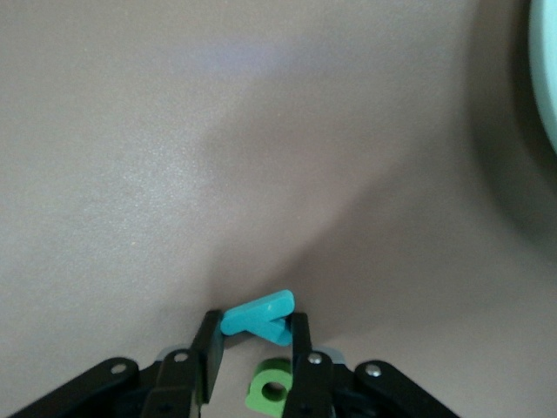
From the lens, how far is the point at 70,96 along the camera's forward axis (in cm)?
14.3

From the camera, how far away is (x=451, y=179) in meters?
0.146

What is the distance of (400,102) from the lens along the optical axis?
0.141 metres

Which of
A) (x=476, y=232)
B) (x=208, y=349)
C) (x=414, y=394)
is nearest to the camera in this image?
(x=414, y=394)

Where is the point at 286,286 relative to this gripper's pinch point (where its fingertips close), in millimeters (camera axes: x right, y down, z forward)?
(14, -24, -8)

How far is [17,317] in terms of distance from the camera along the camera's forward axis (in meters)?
0.159

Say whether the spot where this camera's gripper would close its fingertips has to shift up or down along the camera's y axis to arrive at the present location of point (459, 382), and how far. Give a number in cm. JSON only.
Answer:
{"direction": "down", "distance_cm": 2.4}

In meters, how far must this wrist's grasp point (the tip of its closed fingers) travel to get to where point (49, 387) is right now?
0.108

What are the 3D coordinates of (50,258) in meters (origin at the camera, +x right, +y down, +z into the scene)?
(-0.106, 0.022, 0.154)

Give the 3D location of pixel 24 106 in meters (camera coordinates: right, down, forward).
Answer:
(-0.110, -0.045, 0.144)

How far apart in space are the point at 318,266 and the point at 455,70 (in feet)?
0.330

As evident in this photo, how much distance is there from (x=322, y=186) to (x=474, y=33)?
0.286ft

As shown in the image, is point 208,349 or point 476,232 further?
point 476,232

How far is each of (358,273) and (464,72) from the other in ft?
0.316

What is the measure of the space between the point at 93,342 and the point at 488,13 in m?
0.227

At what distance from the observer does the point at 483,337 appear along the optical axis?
0.159 meters

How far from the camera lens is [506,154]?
0.143 m

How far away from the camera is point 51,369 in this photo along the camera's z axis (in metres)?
0.164

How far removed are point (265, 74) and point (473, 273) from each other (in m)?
0.129

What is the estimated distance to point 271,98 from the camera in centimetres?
14.2

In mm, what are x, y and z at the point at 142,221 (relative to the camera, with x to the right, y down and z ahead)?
(-62, 5, 151)

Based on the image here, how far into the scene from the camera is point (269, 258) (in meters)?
0.153

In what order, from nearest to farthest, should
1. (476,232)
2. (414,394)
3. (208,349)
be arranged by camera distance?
(414,394), (208,349), (476,232)

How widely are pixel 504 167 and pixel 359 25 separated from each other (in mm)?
86

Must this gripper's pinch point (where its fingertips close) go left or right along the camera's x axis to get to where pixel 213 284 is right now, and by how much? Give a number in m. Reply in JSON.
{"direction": "left", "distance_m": 0.020}

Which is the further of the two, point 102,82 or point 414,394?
point 102,82

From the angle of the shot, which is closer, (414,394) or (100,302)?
(414,394)
